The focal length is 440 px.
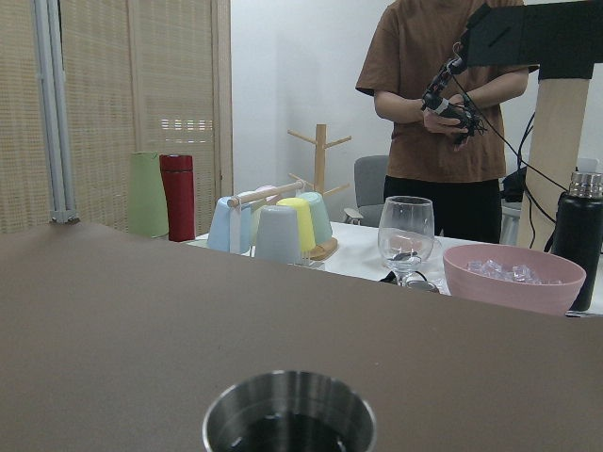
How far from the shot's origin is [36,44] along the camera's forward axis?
0.71 metres

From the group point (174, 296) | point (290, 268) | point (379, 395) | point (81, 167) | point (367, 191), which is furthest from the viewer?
point (367, 191)

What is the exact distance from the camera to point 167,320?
1.415 feet

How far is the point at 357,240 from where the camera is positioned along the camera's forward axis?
112.5cm

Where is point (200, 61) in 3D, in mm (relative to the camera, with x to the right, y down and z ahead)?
(-416, -682, 1788)

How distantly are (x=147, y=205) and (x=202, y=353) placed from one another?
1.540 feet

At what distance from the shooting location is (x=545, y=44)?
920 millimetres

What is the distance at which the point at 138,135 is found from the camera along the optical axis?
157.9cm

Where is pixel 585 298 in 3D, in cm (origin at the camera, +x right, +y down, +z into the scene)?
(47.1, 11.5, 72.5)

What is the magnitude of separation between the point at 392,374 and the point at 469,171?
3.992 ft

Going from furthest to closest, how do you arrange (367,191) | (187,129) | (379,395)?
1. (367,191)
2. (187,129)
3. (379,395)

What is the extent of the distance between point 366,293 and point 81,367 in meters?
0.30

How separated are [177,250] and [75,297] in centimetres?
18.8

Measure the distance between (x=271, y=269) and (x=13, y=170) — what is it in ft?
3.17

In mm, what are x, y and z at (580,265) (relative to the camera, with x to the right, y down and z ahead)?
(453, 59, 710)

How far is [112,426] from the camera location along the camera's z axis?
0.28 m

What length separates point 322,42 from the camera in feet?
8.14

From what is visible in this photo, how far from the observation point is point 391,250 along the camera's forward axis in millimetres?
587

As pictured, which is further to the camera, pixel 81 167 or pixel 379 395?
pixel 81 167

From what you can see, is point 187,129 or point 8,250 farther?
point 187,129

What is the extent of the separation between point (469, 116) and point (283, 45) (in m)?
1.66

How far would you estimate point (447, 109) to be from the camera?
1180mm

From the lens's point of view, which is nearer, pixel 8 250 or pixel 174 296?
pixel 174 296
